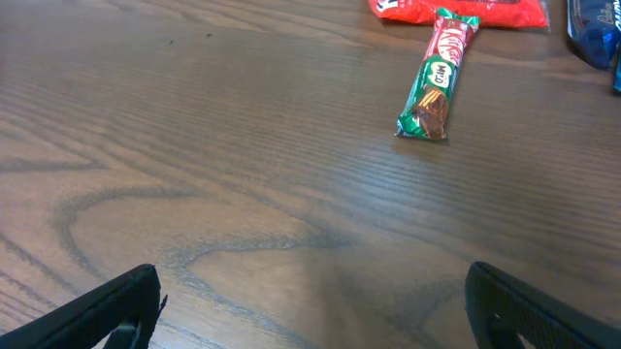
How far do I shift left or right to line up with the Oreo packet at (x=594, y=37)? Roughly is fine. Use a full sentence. The horizontal offset in the image from the tool tip to the Oreo packet at (x=594, y=37) is 22 centimetres to the right.
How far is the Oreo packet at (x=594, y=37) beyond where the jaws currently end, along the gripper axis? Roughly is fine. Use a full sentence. Ignoring sideways offset, the Oreo packet at (x=594, y=37) is ahead of the fingertips along the gripper's pointing direction by 19 centimetres.
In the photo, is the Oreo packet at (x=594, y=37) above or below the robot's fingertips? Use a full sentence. In the photo, the Oreo packet at (x=594, y=37) is above the robot's fingertips.
